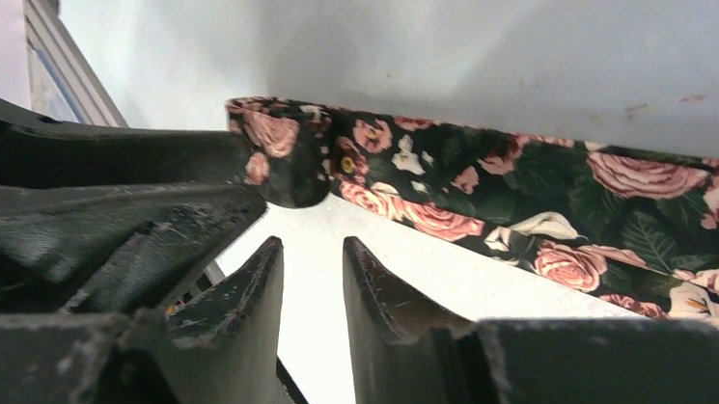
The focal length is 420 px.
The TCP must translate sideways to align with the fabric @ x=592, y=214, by 0.079 m right.
